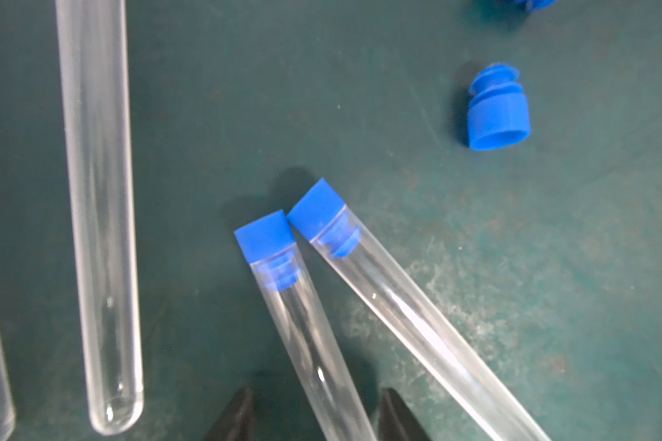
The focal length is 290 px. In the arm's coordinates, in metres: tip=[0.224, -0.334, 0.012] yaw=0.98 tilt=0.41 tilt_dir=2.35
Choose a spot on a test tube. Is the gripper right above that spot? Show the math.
Test tube: pixel (264, 237)
Spot straight below the gripper: (316, 409)
Error right in the image ≈ -0.016 m
Error up in the image ≈ 0.054 m
Image right, in the arm's axes = (cos(yaw), sin(yaw)) = (cos(0.98), sin(0.98)) = (0.557, 0.830)
Image up, in the arm's axes = (-sin(yaw), cos(yaw)) = (-0.830, 0.557)
Move = error right × image right + error up × image up = -0.016 × (0.557, 0.830) + 0.054 × (-0.830, 0.557) = (-0.054, 0.017) m
New position = tip + move = (0.224, -0.334) + (-0.054, 0.017) = (0.170, -0.317) m
Distance to move = √((-0.054)² + 0.017²) = 0.057 m
Lined up (within 0.02 m)? 0.057 ≥ 0.02, so no
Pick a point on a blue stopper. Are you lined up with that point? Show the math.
Blue stopper: pixel (497, 107)
Spot straight below the gripper: (316, 409)
Error right in the image ≈ 0.051 m
Error up in the image ≈ 0.089 m
Image right, in the arm's axes = (cos(yaw), sin(yaw)) = (cos(0.98), sin(0.98)) = (0.557, 0.830)
Image up, in the arm's axes = (-sin(yaw), cos(yaw)) = (-0.830, 0.557)
Move = error right × image right + error up × image up = 0.051 × (0.557, 0.830) + 0.089 × (-0.830, 0.557) = (-0.045, 0.092) m
New position = tip + move = (0.224, -0.334) + (-0.045, 0.092) = (0.179, -0.242) m
Distance to move = √((-0.045)² + 0.092²) = 0.102 m
Lined up (within 0.02 m)? 0.102 ≥ 0.02, so no
